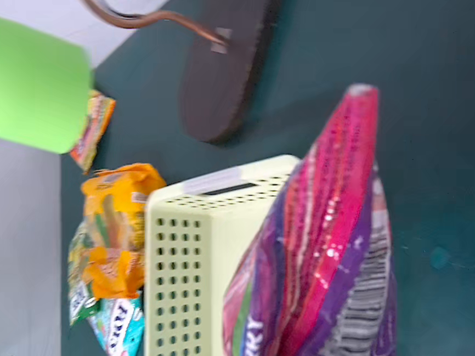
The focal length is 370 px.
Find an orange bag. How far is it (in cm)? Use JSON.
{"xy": [116, 192], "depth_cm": 48.8}
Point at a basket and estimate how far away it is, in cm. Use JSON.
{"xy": [207, 215], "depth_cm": 43.4}
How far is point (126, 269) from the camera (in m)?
0.474
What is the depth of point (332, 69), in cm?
34.9
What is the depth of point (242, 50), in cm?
40.9
